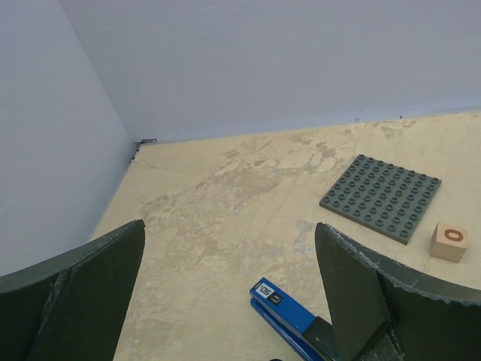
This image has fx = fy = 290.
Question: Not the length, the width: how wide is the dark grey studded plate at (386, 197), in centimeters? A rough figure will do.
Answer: Approximately 12 cm

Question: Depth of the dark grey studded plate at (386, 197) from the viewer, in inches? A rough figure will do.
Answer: Approximately 17 in

